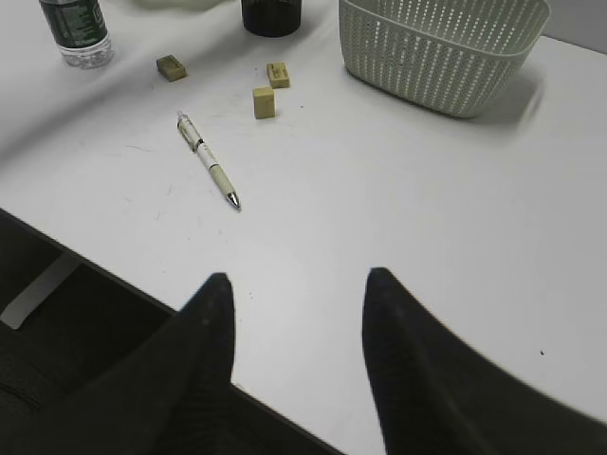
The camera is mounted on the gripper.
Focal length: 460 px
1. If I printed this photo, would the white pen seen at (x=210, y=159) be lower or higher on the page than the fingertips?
higher
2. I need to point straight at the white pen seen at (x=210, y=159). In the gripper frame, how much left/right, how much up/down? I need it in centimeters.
left by 8.2; down by 6.9
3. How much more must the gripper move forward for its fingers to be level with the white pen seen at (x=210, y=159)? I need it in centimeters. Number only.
33.3
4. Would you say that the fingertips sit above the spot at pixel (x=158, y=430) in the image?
yes
